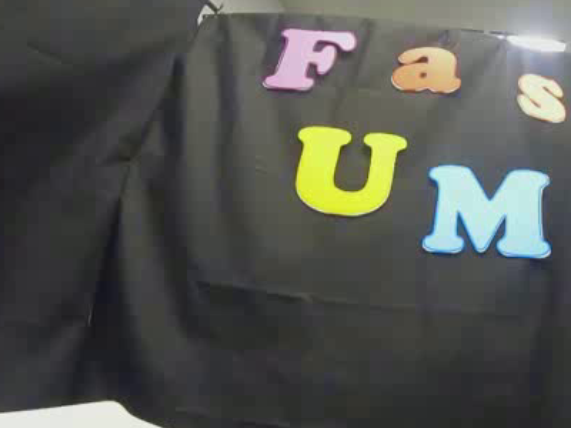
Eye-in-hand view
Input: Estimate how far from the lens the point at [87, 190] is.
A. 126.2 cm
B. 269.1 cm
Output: A. 126.2 cm
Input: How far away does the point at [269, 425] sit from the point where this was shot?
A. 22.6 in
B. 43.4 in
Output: B. 43.4 in
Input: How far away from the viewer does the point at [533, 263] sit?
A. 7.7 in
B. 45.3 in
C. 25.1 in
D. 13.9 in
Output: B. 45.3 in
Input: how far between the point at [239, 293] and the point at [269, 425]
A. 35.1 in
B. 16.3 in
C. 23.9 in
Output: B. 16.3 in
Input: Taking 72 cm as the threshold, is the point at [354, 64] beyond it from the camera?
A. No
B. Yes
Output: B. Yes
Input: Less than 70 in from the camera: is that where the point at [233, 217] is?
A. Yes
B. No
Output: A. Yes
